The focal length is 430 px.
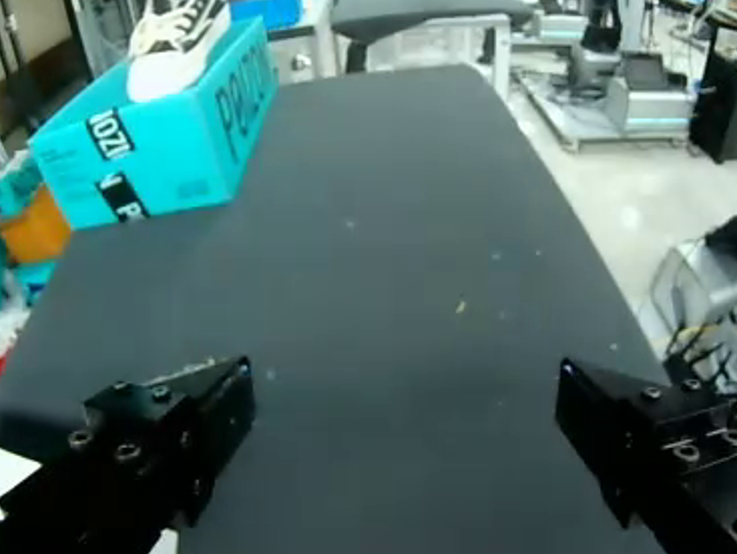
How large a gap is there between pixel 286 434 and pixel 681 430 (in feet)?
0.943

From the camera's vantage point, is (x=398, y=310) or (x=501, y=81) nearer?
(x=398, y=310)

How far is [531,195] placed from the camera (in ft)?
1.511

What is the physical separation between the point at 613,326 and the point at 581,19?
3.164m

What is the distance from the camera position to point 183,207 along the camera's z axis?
0.517 meters

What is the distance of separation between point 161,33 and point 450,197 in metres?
0.419

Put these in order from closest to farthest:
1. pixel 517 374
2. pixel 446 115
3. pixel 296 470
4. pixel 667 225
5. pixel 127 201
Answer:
pixel 296 470
pixel 517 374
pixel 127 201
pixel 446 115
pixel 667 225

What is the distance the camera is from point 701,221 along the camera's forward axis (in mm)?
1320

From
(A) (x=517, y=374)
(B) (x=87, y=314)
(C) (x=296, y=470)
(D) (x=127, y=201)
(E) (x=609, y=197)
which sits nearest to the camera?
(C) (x=296, y=470)

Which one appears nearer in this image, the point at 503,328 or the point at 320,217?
the point at 503,328

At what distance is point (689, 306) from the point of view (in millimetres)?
862

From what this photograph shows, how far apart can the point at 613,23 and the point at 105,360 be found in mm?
2701

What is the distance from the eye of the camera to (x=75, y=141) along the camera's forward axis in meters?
0.430

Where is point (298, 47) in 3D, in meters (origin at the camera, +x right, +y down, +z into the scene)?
(-0.269, -0.816, 1.357)

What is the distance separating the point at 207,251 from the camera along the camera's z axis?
46.3 centimetres

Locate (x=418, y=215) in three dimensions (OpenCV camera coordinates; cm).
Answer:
(5.5, -6.7, 45.9)

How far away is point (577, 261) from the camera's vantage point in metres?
0.381

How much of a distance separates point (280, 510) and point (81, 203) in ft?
1.610

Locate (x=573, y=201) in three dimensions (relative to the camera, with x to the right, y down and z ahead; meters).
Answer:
(0.803, -0.280, 1.515)

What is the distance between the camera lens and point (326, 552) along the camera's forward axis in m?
0.240

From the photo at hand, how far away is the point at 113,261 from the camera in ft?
1.553

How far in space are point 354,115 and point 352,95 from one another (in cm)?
8.9
